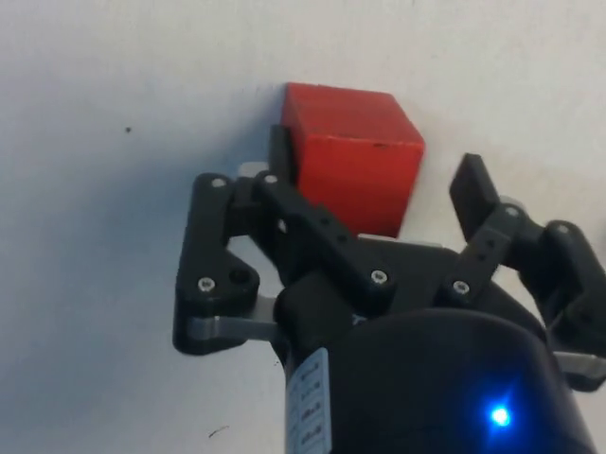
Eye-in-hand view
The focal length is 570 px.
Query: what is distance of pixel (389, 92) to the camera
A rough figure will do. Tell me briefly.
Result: The scene depth at pixel (389, 92) is 26 centimeters.
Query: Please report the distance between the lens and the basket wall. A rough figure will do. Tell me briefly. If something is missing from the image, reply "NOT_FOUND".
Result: NOT_FOUND
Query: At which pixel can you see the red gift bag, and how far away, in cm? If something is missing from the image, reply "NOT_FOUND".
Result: NOT_FOUND
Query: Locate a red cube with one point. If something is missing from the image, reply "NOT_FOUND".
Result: (351, 156)
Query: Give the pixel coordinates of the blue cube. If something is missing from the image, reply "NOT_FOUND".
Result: NOT_FOUND
